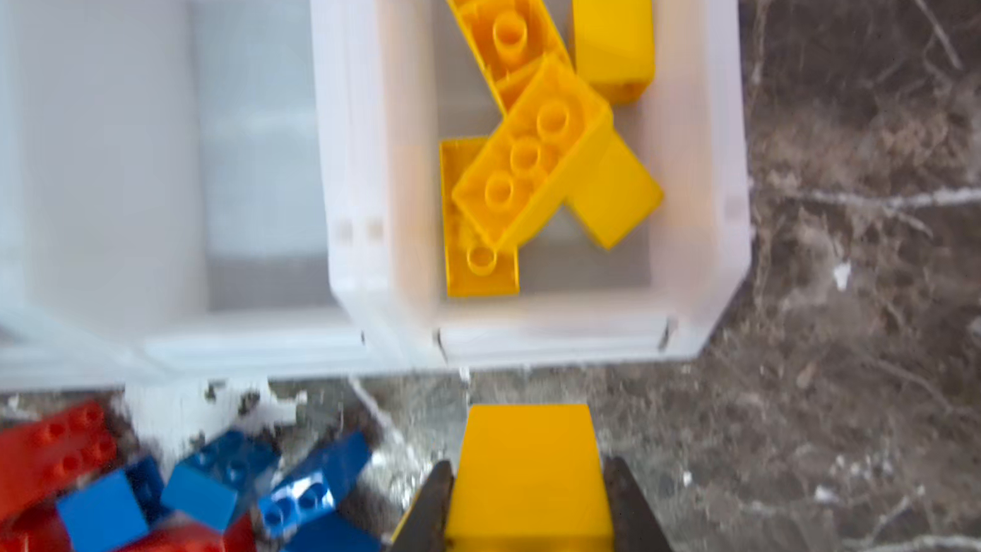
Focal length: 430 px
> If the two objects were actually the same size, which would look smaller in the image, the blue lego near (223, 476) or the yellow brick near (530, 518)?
the blue lego
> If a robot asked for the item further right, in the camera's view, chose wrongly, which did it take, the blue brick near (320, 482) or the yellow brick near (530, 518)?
the blue brick
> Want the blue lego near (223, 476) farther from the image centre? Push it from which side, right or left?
right
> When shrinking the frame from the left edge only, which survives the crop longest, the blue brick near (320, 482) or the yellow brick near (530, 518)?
the yellow brick
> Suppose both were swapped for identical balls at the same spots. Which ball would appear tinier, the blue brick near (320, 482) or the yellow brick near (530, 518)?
the blue brick
